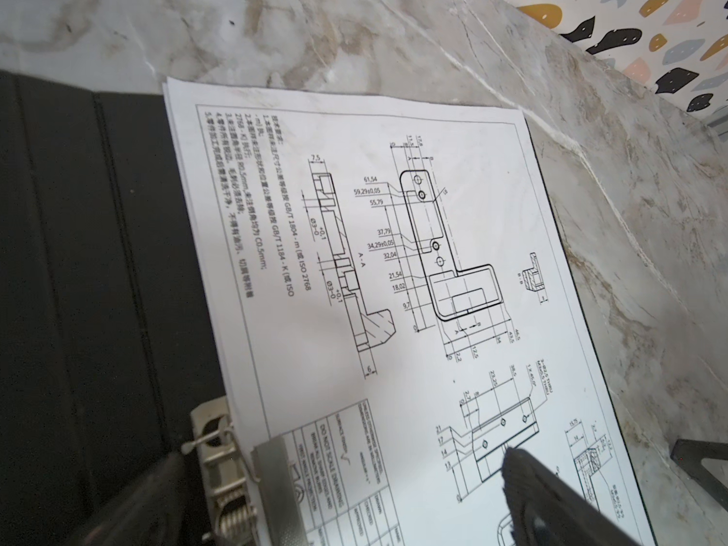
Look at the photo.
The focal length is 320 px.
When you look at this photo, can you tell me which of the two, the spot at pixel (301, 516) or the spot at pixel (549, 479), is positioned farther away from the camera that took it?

The spot at pixel (301, 516)

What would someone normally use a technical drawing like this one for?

It shows the shape and dimensions of a part so that it can be made correctly.

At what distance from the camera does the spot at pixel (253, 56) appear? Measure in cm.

About 14.0 cm

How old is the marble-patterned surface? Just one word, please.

Unknown

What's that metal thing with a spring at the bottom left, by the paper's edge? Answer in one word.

Clip

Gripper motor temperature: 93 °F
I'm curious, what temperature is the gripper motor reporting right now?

93 °F

